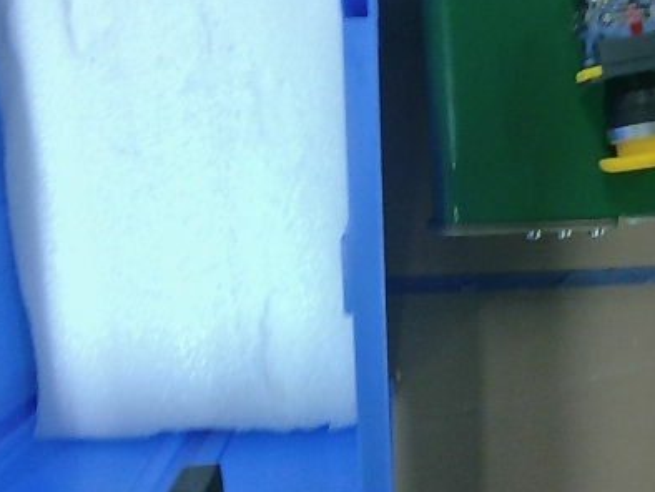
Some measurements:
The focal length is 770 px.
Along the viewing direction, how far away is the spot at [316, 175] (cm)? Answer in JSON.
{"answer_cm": 37.3}
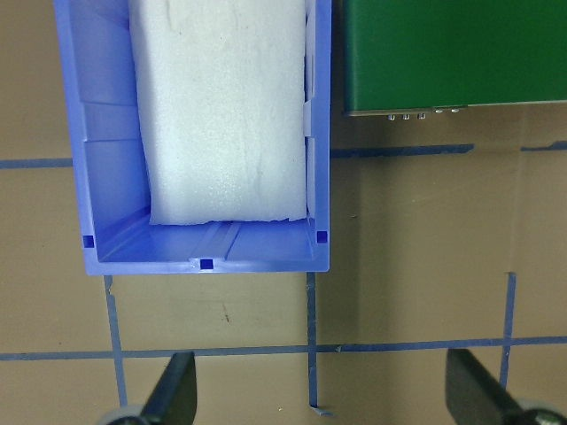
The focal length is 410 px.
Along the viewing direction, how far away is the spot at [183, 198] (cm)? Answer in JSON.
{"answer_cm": 43.3}
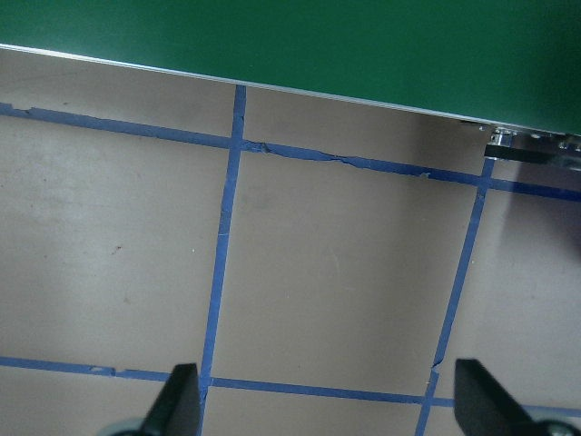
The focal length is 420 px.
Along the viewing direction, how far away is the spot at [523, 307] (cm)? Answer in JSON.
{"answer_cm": 44.0}
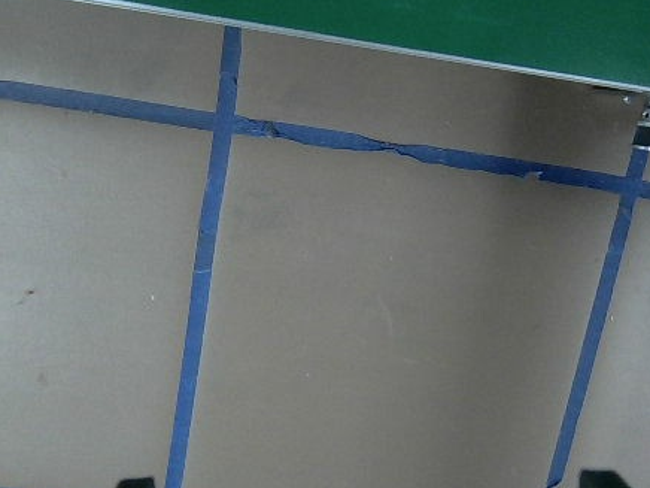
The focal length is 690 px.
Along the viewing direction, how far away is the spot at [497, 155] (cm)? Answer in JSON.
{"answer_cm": 39.7}
